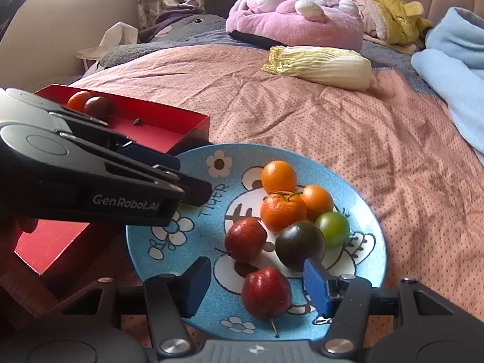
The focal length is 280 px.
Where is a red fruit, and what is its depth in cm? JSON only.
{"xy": [266, 293], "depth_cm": 16.2}
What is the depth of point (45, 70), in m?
0.938
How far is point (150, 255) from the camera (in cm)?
17.8
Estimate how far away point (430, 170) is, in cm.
30.9
